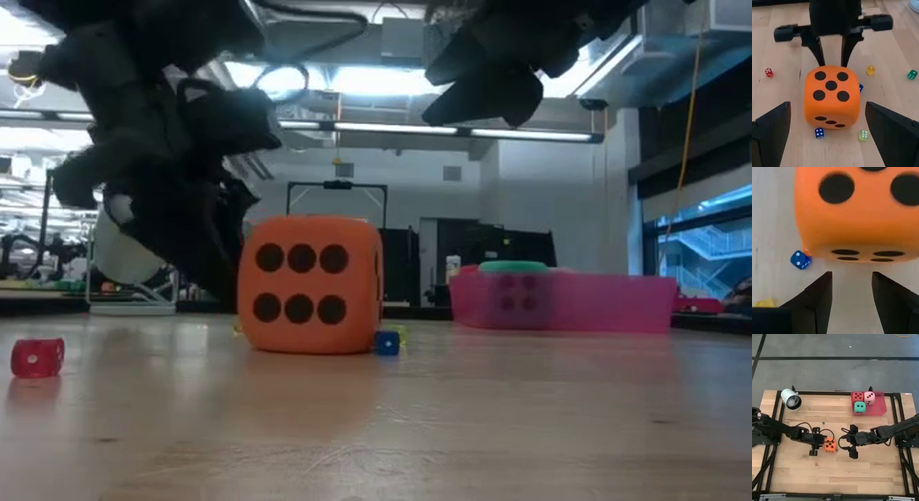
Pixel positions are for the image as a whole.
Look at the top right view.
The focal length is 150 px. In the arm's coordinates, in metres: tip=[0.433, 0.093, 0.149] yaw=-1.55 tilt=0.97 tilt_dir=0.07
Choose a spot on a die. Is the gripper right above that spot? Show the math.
Die: at (831, 97)
Spot straight below the gripper: (830, 151)
Offset right in the picture ~ 0.004 m
Offset up in the picture ~ 0.050 m
Picture right, in the arm's axes = (cos(yaw), sin(yaw)) = (cos(-1.55), sin(-1.55)) = (0.021, -1.000)
Picture up, in the arm's axes = (-sin(yaw), cos(yaw)) = (1.000, 0.021)
Move = offset right * picture right + offset up * picture up = 0.004 * (0.021, -1.000) + 0.050 * (1.000, 0.021) = (0.050, -0.003) m
New position = tip + move = (0.433, 0.093) + (0.050, -0.003) = (0.483, 0.090) m
Distance to move = sqrt(0.050**2 + (-0.003)**2) = 0.050 m
Lined up (within 0.02 m)? 0.050 >= 0.02, so no
